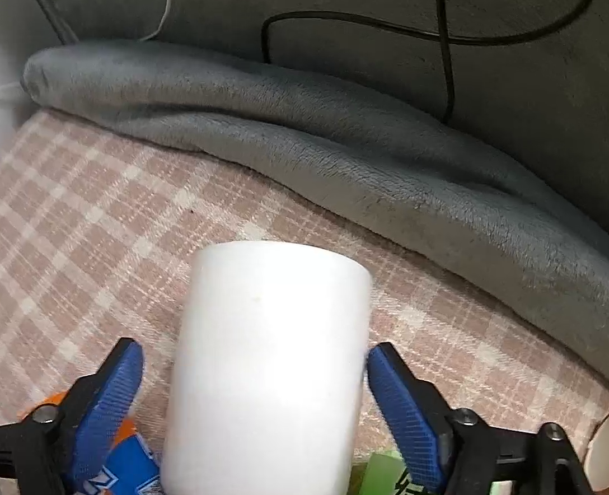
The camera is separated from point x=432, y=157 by 15.3 centimeters.
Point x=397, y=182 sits 15.6 centimeters from the camera.
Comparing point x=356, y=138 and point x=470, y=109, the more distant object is point x=356, y=138.
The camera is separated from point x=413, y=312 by 16.9 centimeters.
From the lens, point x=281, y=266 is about 10.2 centimeters away.
